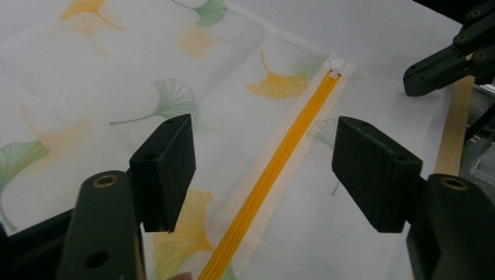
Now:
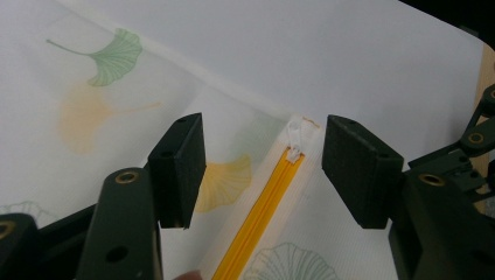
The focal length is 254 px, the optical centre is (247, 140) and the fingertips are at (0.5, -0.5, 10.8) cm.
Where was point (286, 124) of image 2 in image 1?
[328, 57]
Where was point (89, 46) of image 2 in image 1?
[192, 3]
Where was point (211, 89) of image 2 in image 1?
[275, 36]
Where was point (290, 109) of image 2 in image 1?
[329, 51]
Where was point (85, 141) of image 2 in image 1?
[199, 55]
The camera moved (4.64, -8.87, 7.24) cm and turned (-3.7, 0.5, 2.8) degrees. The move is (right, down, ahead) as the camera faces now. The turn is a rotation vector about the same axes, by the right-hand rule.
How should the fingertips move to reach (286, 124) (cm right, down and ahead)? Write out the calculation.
Match in image 1: (328, 57)
Lens distortion: small
With the camera's turn undone = (328, 57) rotated by (3.7, -0.5, -2.8) degrees = (323, 35)
Disparity in y = 35 − 124 = -89 px
Pixels from centre = 35 − 140 = -105 px
Depth = (focal length × move down − pixels from centre × move ahead) ÷ disparity = (254 × (-8.87) − (-105) × 7.24) ÷ (-89) = (-2252.98 − (-760.2)) ÷ (-89) = -1492.78 ÷ (-89) = 16.8 cm
Right of the camera = (x − centre x) × depth ÷ focal length = (286 − 247) × 16.8 ÷ 254 = 2.6 cm
Down from the camera = (y − centre y) × depth ÷ focal length = (124 − 140) × 16.8 ÷ 254 = -1.1 cm
Offset = (right, down, depth) − fingertips = (2.6, -1.1, 16.8) − (0.5, -0.5, 10.8) = (2.1, -0.6, 6.0) cm
Between the fingers? no
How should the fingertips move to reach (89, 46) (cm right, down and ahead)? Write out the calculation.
Match in image 1: (192, 3)
Lens distortion: small
With the camera's turn undone = (192, 3) rotated by (3.7, -0.5, -2.8) degrees = (180, -16)
Disparity in x = 180 − 89 = 91 px
Pixels from centre = 180 − 247 = -67 px
Depth = (focal length × move right − pixels from centre × move ahead) ÷ disparity = (254 × 4.64 − (-67) × 7.24) ÷ 91 = (1178.56 − (-485.08)) ÷ 91 = 1663.64 ÷ 91 = 18.3 cm
Right of the camera ≈ -11.6 cm
Down from the camera ≈ -6.8 cm
Offset = (right, down, depth) − fingertips = (-11.6, -6.8, 18.3) − (0.5, -0.5, 10.8) = (-12.1, -6.3, 7.5) cm
Between the fingers? no
